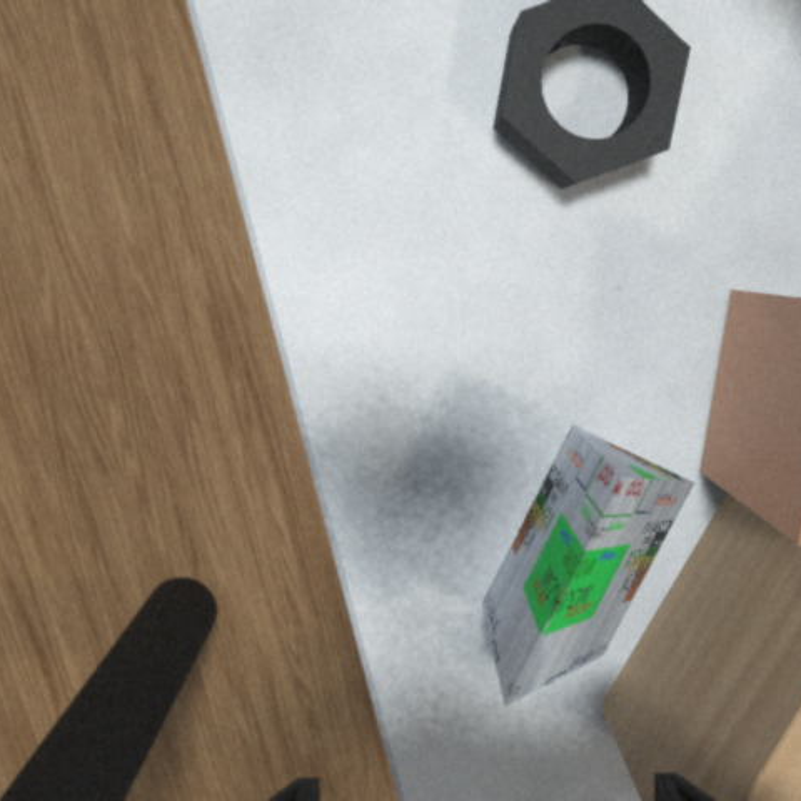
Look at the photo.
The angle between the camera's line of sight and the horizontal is 81°.
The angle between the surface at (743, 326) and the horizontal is 90°.
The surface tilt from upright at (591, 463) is 0°.
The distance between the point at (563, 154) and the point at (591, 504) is 3.1 inches.
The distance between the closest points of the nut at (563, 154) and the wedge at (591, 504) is 2.3 inches.
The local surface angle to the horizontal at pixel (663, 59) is 0°.
